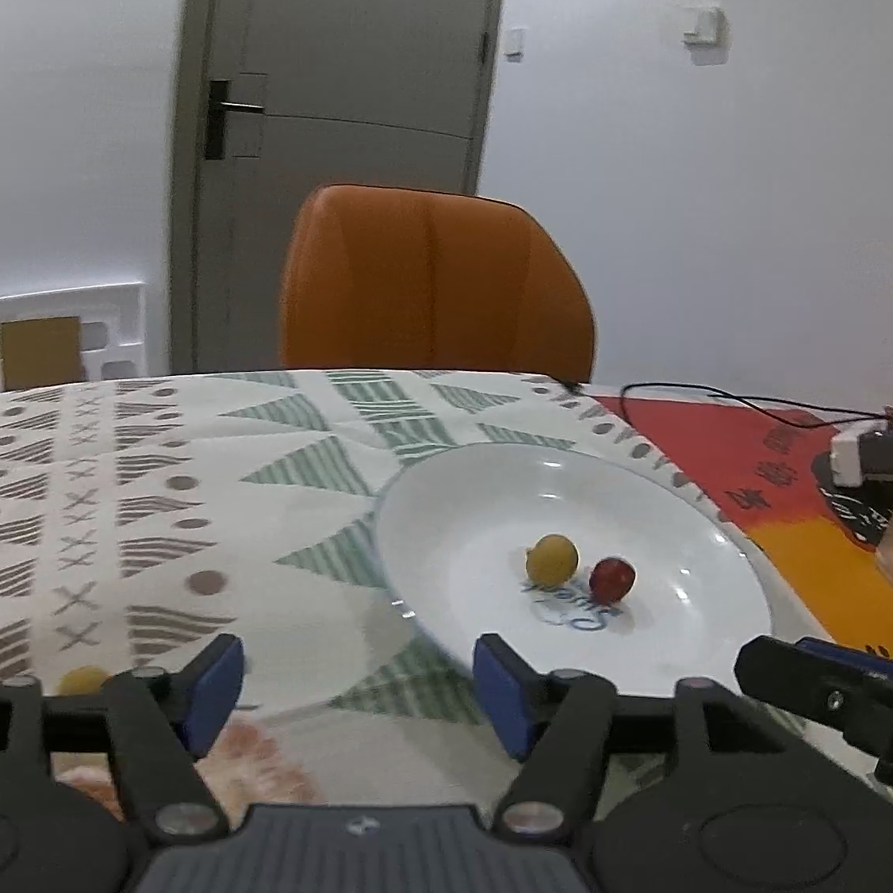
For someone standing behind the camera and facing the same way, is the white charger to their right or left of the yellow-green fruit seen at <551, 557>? Right
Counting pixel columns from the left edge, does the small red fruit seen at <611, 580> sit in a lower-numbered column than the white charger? Yes
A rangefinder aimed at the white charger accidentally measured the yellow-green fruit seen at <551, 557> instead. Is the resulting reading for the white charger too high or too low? Too low
